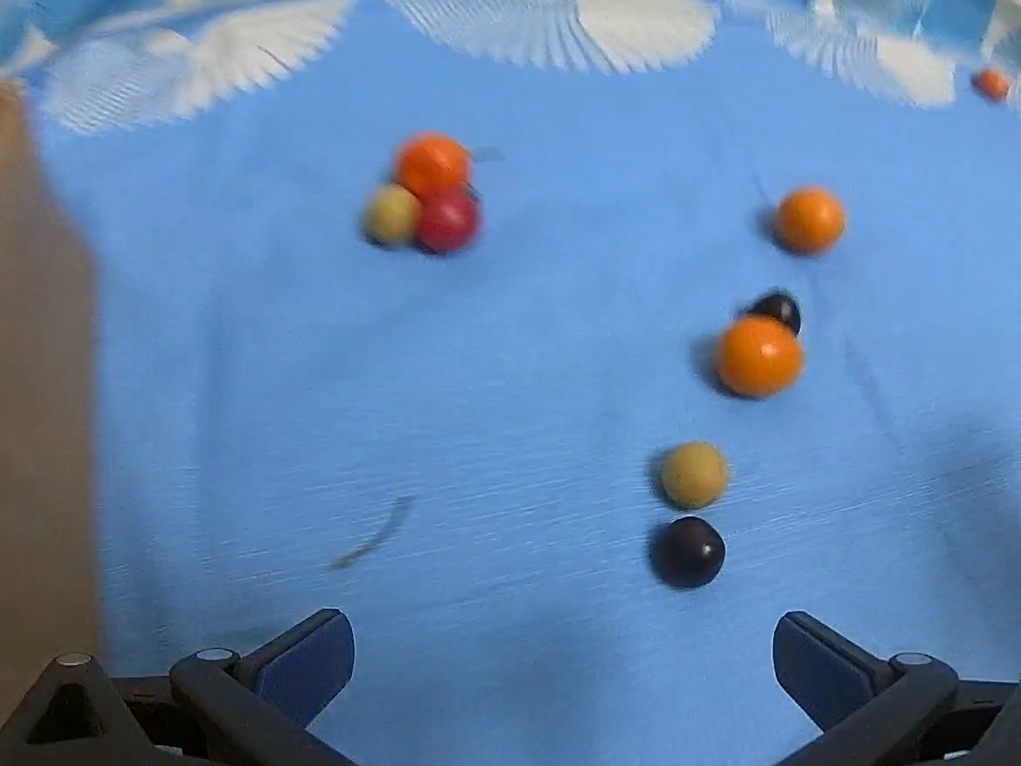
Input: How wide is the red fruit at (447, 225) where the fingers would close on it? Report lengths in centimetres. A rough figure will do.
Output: 3 centimetres
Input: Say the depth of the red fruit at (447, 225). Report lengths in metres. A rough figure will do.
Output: 0.28 metres
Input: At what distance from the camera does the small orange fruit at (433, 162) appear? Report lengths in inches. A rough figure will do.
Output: 11 inches
